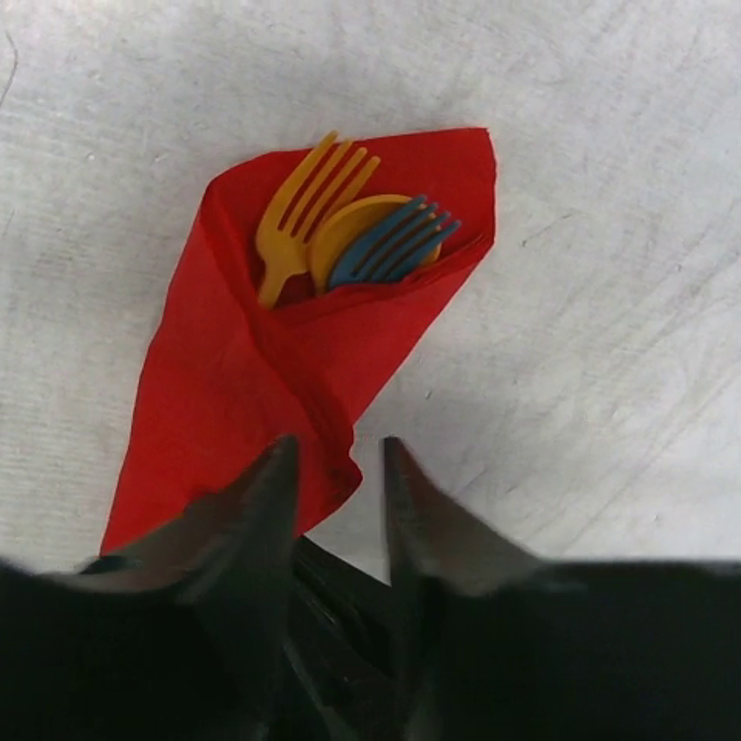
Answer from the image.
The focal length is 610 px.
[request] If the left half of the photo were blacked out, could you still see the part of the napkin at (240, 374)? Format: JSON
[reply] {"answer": "no"}
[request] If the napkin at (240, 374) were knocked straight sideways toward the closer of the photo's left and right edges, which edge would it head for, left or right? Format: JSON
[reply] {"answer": "left"}
